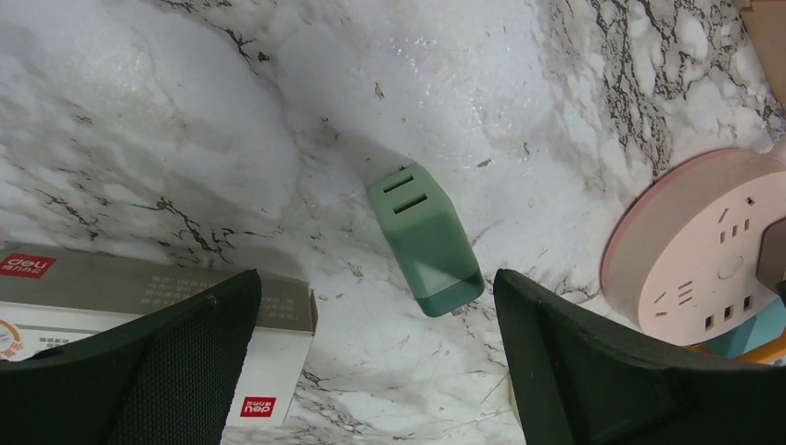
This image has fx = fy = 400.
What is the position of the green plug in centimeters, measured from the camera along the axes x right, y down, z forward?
(1.1, 0.6, 13.6)
